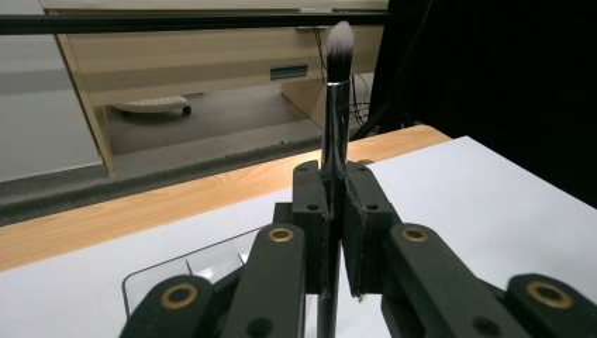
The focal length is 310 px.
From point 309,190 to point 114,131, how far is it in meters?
1.856

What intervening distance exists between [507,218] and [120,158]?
5.086ft

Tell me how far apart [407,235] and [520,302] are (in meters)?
0.024

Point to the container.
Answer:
(179,271)

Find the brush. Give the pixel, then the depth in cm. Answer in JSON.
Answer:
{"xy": [337, 106], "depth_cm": 8.7}

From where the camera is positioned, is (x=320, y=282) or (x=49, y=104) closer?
(x=320, y=282)

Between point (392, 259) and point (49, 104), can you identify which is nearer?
point (392, 259)

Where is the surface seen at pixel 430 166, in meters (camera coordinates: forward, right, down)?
(0.538, 0.234, -0.003)

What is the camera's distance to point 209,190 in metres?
0.465

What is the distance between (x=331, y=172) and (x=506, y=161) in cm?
61.9

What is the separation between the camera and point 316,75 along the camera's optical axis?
5.411ft

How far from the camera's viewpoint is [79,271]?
12.56 inches

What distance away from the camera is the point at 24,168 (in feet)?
3.877

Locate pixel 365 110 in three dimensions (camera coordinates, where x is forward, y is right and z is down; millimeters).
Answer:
(2062, 457, -391)

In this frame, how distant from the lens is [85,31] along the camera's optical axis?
2.679 ft

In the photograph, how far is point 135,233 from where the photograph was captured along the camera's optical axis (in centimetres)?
36.5

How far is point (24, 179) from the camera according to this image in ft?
3.972

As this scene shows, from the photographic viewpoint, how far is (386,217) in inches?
3.03

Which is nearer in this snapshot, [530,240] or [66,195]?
[530,240]
